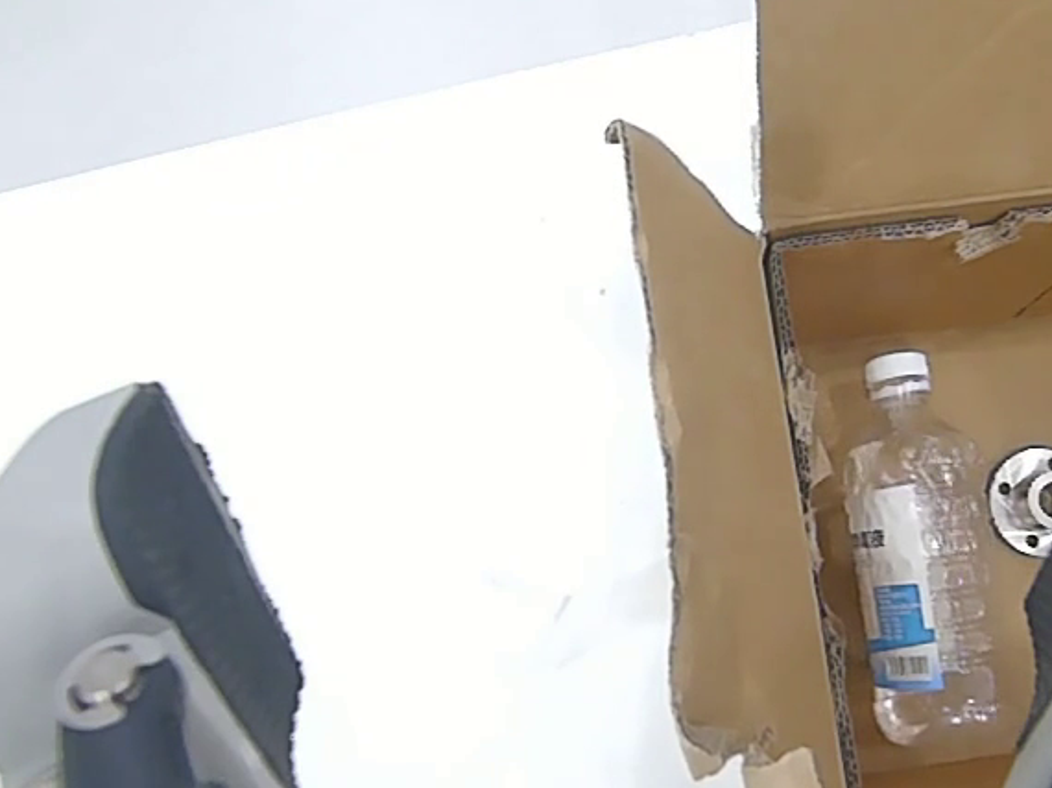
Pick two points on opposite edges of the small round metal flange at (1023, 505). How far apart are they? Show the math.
Physical span ≈ 5.7 cm
Edges: (1007, 545), (1048, 447)
Span in pixels = √((1048 - 1007)² + (545 - 447)²) = 106 px
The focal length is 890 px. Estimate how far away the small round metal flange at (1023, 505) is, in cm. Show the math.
Depth = focal length · physical span / span in pixels = 890 · 5.7 / 106 = 47.9 cm
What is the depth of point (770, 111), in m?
0.291
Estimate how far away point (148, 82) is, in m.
1.193
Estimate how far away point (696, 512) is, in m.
0.200
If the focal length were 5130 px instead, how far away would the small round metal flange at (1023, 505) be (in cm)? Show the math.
Depth = focal length · physical span / span in pixels = 5130 · 5.7 / 106 = 275.9 cm
